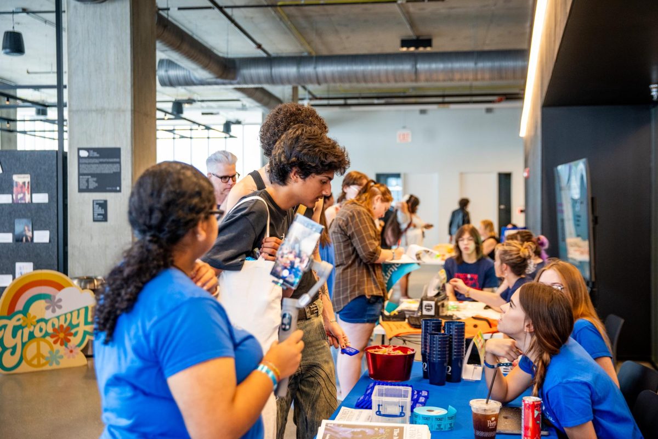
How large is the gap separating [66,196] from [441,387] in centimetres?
459

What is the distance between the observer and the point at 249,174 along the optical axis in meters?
2.21

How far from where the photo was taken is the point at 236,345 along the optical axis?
1236mm

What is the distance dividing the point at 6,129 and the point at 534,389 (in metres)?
13.2

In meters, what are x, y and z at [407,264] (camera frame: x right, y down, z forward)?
(0.69, 0.39, 5.44)

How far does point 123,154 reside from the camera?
5.66 meters

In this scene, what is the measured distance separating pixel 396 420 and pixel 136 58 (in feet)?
15.7

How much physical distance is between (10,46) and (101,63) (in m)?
3.30

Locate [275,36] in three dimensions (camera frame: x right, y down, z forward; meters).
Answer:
(-0.94, -3.21, 10.91)

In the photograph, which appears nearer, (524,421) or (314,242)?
(314,242)

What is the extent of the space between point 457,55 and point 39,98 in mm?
10966

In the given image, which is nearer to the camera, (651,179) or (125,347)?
(125,347)

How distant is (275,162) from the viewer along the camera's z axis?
193cm

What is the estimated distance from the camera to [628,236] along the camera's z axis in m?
5.73

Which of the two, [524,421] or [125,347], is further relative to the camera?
[524,421]

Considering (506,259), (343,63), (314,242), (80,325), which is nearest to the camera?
(314,242)

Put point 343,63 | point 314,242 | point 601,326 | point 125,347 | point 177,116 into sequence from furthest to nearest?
point 177,116, point 343,63, point 601,326, point 314,242, point 125,347

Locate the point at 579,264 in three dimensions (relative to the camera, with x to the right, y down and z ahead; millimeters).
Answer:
(1820, 328, 4516)

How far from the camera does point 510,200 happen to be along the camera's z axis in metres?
16.9

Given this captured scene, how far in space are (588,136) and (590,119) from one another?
0.52 ft

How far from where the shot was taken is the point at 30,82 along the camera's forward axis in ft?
45.6

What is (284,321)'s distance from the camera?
1.51m

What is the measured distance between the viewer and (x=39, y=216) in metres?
5.85
